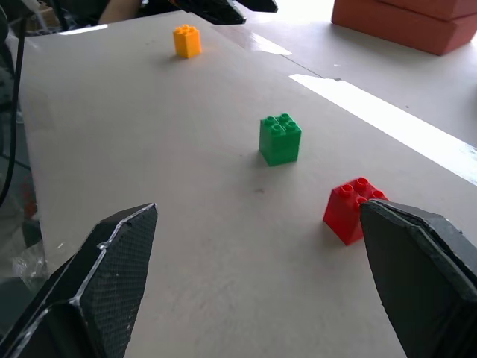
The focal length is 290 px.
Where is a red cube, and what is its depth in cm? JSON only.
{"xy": [352, 209], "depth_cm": 21.1}
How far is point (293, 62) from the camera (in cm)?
47.4
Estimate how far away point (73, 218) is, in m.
0.255
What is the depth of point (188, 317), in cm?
19.1
